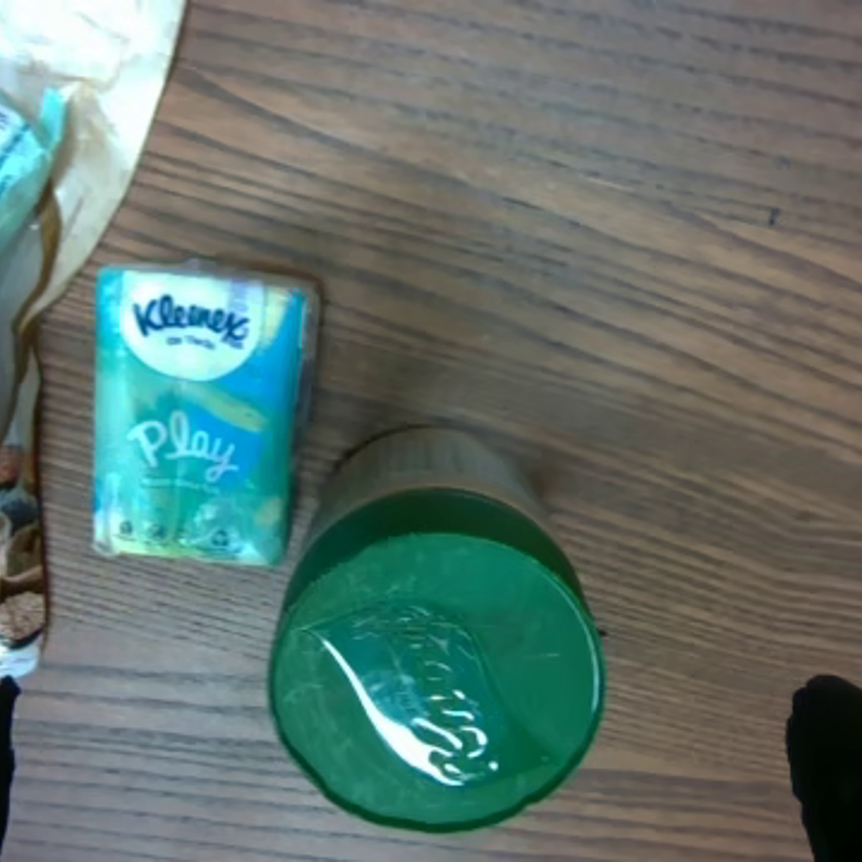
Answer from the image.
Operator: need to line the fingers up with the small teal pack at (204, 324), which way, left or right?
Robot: Left
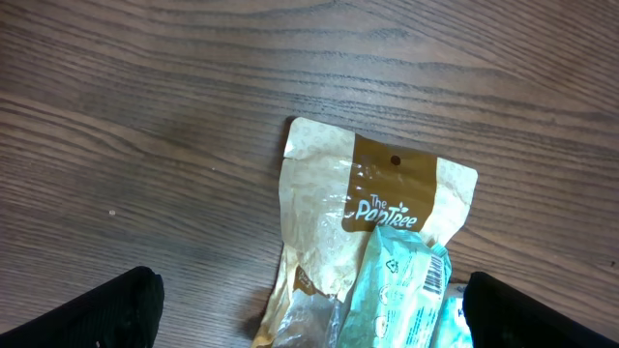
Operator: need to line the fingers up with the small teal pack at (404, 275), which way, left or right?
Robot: Right
